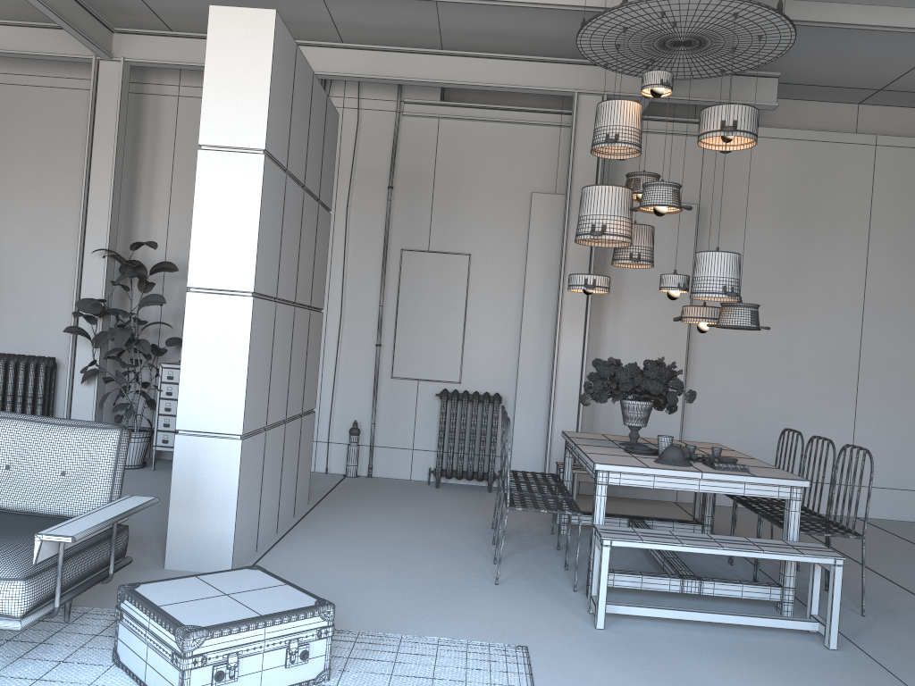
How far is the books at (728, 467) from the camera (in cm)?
478.9
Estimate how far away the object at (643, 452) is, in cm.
522.5
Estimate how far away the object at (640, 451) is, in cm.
523.1
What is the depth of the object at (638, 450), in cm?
523.1
